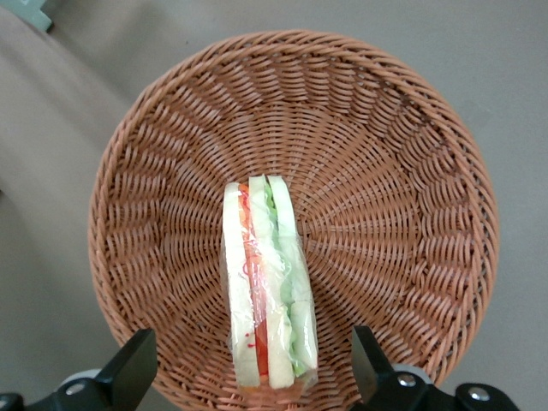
[request] How far are the gripper fingertips from the sandwich?
[reply] 3.2 centimetres
[request] Work out how much the end effector should move sideways and vertically to point at the basket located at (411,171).
[reply] 11.9 centimetres to the right, 6.6 centimetres up
[request] Given the gripper's current pointing direction, how far ahead of the fingertips is the basket?
[reply] 11.0 centimetres
